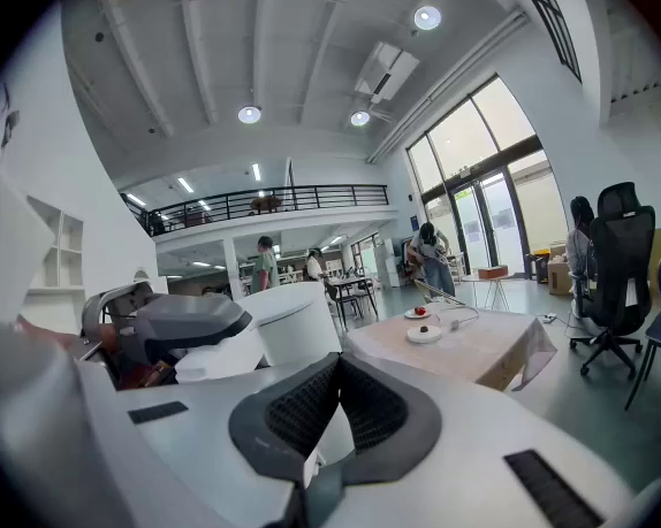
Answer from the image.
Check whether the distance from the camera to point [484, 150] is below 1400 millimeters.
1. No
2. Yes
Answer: 1
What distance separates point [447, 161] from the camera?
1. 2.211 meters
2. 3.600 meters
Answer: 2
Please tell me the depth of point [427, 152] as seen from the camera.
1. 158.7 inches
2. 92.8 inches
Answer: 1
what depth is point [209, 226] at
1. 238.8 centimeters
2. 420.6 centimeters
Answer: 2
